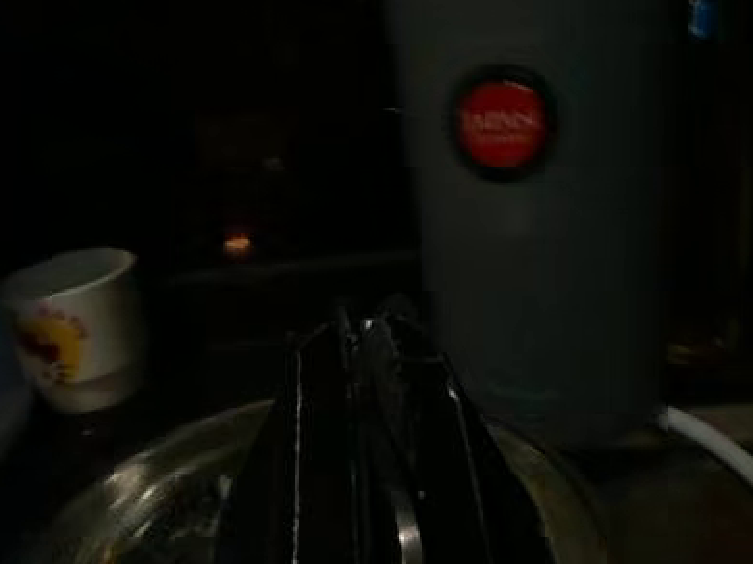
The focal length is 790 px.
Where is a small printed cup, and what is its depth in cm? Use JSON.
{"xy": [74, 307], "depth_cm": 45.2}
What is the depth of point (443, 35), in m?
0.317
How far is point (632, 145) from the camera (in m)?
0.309
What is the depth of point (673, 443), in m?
0.381
